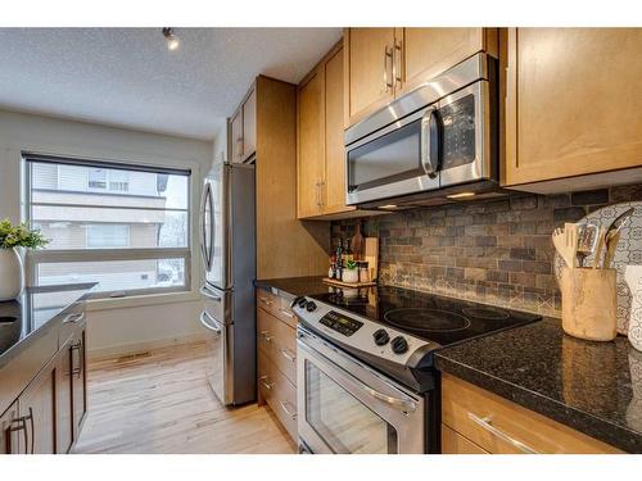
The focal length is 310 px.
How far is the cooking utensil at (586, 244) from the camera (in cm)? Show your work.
Edge pixels: (586, 223), (584, 266)
Actual span ≈ 12.6 cm
Span in pixels = √((586 − 584)² + (266 − 223)²) = 43 px
Depth = focal length × actual span ÷ span in pixels = 310 × 12.6 ÷ 43 = 90.8 cm
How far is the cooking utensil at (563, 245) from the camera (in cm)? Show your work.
Edge pixels: (568, 223), (568, 267)
Actual span ≈ 13.7 cm
Span in pixels = 267 − 223 = 44 px
Depth = focal length × actual span ÷ span in pixels = 310 × 13.7 ÷ 44 = 96.5 cm
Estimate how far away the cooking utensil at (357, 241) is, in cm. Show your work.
Edge pixels: (358, 222), (356, 259)
Actual span ≈ 25.5 cm
Span in pixels = √((358 − 356)² + (259 − 222)²) = 37 px
Depth = focal length × actual span ÷ span in pixels = 310 × 25.5 ÷ 37 = 213.6 cm
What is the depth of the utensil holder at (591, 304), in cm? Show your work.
Edge pixels: (587, 267), (587, 340)
Actual span ≈ 20.5 cm
Span in pixels = 340 − 267 = 73 px
Depth = focal length × actual span ÷ span in pixels = 310 × 20.5 ÷ 73 = 87.1 cm
